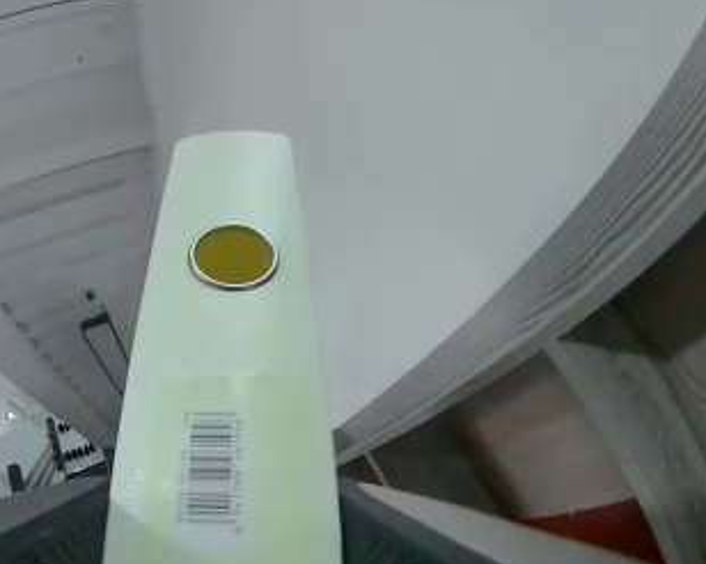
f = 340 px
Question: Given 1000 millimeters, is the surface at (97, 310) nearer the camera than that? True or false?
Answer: false

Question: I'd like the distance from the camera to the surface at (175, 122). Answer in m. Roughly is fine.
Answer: Somewhere near 1.05 meters.

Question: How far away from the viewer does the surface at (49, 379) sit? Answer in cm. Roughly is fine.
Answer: Somewhere near 197 centimeters.

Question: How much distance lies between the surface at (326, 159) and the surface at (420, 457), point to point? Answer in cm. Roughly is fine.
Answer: Close to 46 centimeters.

